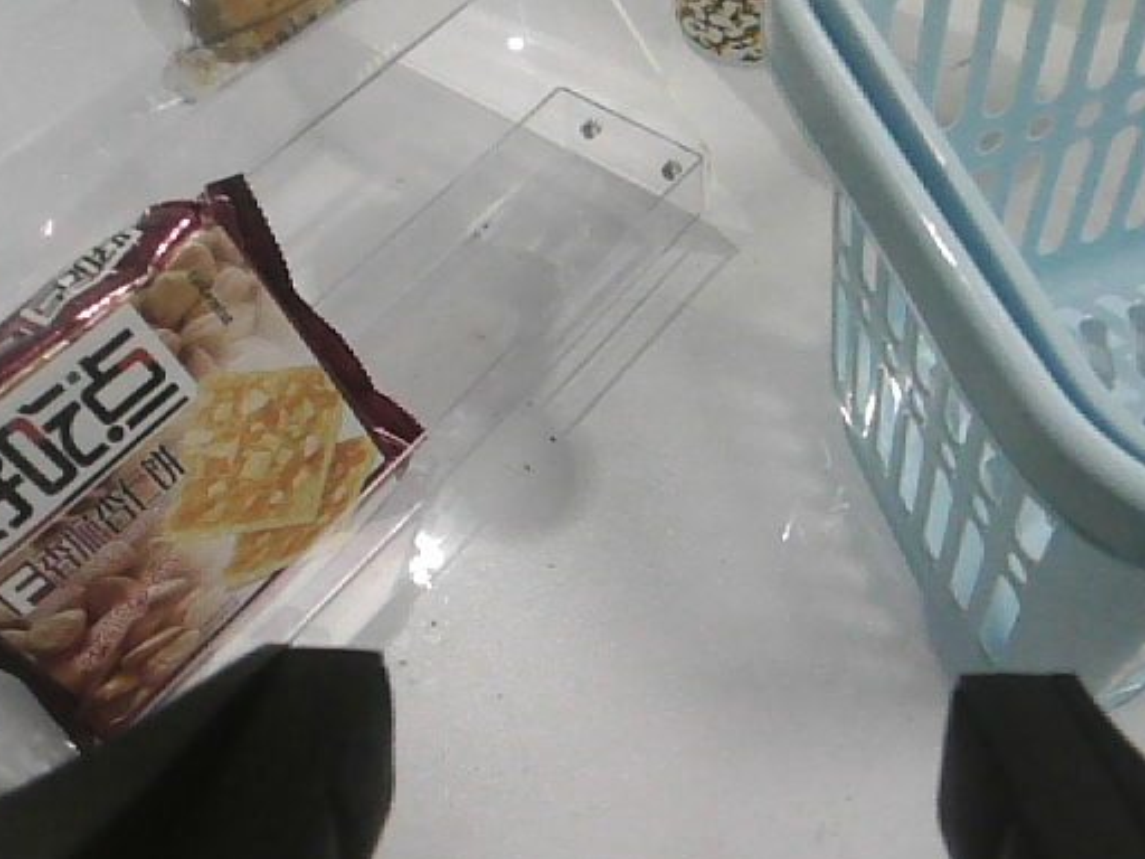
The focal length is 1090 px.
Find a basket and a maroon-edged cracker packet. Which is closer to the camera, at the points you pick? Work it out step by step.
Basket: at (1117, 285), depth ≈ 44.9 cm
Maroon-edged cracker packet: at (173, 421), depth ≈ 32.3 cm
Depths: 32.3 < 44.9
Closer to the camera: maroon-edged cracker packet
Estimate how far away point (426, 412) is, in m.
0.435
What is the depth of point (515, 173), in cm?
50.5
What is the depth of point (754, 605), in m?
0.389
